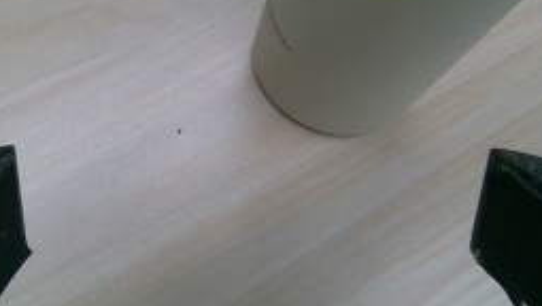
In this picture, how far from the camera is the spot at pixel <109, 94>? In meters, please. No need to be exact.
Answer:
Estimated at 0.20 m.
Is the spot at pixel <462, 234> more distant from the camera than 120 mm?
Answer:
Yes.
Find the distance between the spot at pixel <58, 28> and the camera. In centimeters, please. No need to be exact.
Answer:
Roughly 21 cm from the viewpoint.
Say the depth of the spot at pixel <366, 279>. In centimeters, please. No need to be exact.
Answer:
Roughly 19 cm.
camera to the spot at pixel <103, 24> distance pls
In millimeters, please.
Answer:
Looks like 215 mm.
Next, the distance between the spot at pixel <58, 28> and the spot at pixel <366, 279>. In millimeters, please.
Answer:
About 180 mm apart.
